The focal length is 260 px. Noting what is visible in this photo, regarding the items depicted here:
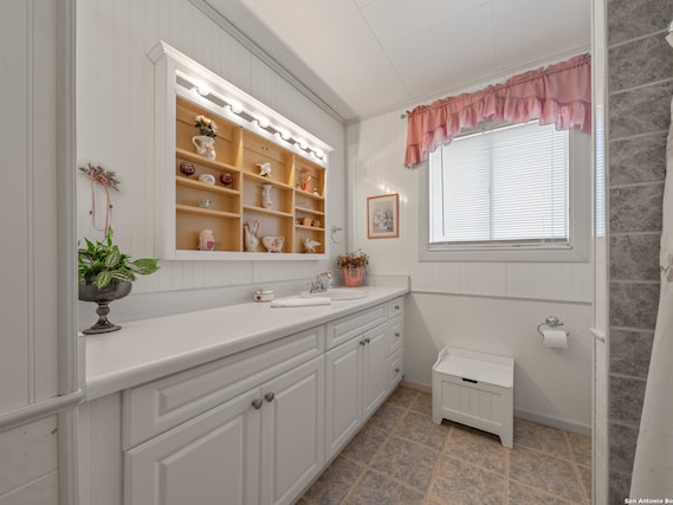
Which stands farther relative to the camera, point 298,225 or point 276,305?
point 298,225

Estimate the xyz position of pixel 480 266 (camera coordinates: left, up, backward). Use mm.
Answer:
(-1131, -110, -1983)

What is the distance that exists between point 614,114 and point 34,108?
1.28 m

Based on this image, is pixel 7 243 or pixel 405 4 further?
pixel 405 4

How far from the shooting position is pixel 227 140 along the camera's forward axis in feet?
5.22

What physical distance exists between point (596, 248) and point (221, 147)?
1810mm

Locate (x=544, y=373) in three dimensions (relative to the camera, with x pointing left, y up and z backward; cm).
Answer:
(-144, -83, -173)

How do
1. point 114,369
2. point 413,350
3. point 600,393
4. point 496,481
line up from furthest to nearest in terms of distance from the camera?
point 413,350, point 496,481, point 600,393, point 114,369

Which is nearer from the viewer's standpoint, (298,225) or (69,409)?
(69,409)

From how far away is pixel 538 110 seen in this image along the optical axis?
1.73m

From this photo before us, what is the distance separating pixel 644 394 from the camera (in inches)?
25.8

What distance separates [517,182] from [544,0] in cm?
102

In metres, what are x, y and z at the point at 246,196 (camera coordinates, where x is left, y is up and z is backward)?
(0.58, 0.36, -1.72)

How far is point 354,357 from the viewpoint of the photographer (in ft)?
4.99

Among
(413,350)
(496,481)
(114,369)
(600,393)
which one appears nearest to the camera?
(114,369)

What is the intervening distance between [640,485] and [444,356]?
145cm

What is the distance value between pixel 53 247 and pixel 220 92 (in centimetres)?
135

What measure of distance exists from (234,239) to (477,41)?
2.02 metres

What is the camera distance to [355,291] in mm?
2116

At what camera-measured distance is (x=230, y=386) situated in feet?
2.89

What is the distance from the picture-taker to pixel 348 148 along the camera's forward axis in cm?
265

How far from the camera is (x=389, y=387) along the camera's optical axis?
1.98 meters

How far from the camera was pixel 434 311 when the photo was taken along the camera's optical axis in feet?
7.11
